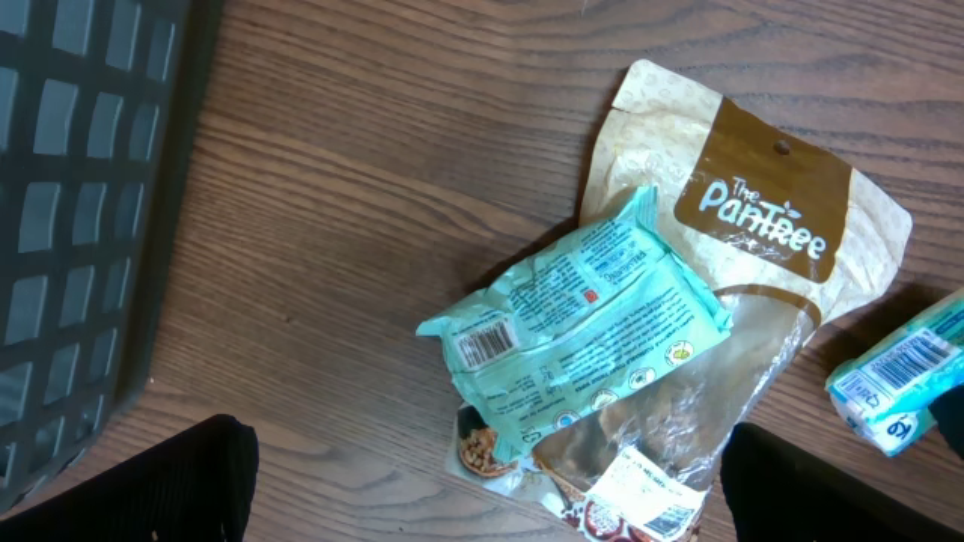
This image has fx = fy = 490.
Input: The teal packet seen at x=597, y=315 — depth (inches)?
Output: ~8.4 in
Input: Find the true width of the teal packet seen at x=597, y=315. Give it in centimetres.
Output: ~7.2 cm
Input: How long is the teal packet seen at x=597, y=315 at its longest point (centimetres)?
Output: ~11.4 cm
